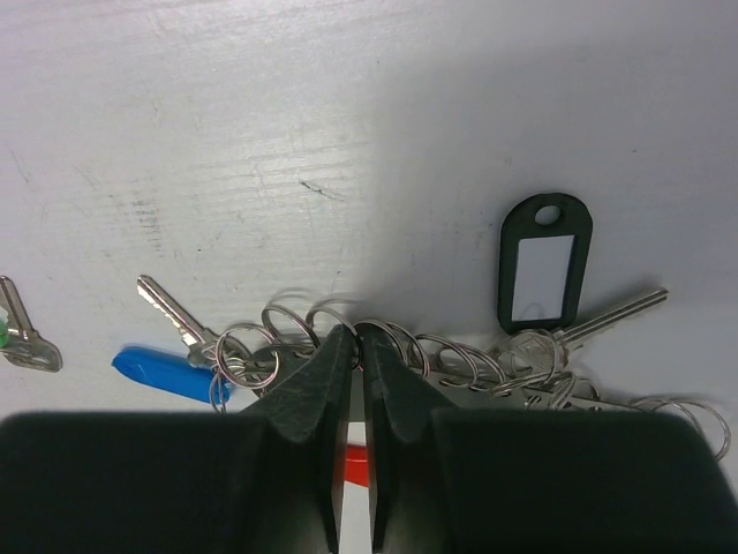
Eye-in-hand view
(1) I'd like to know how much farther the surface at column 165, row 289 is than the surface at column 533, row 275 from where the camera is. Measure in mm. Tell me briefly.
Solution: Approximately 31 mm.
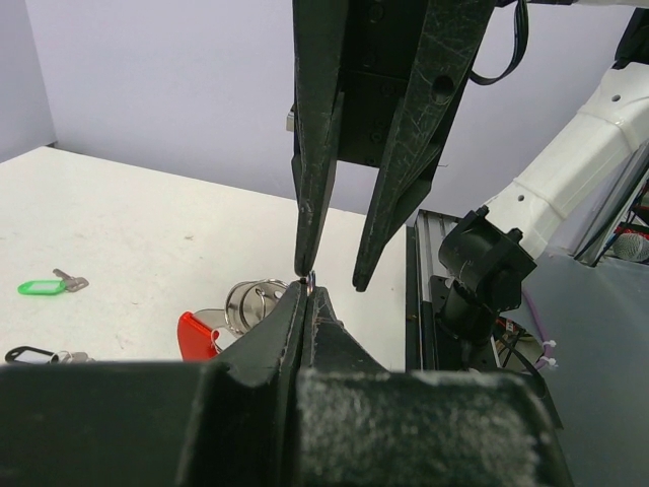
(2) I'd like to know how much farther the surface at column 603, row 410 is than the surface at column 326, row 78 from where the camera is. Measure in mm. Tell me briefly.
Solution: Approximately 278 mm.
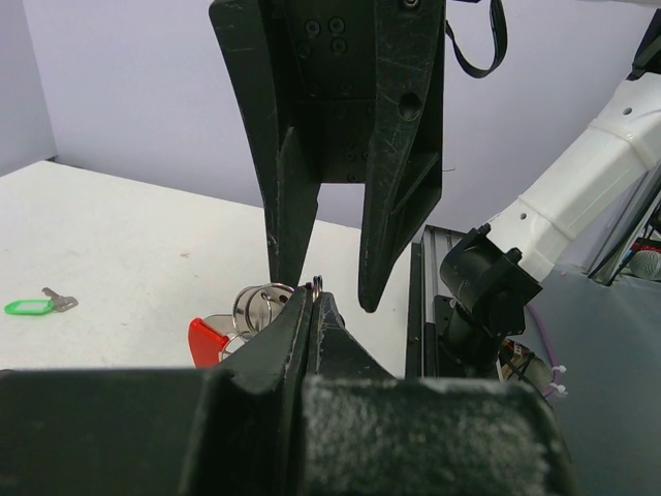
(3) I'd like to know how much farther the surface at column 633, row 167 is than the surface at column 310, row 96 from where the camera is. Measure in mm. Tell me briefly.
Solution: Approximately 170 mm.
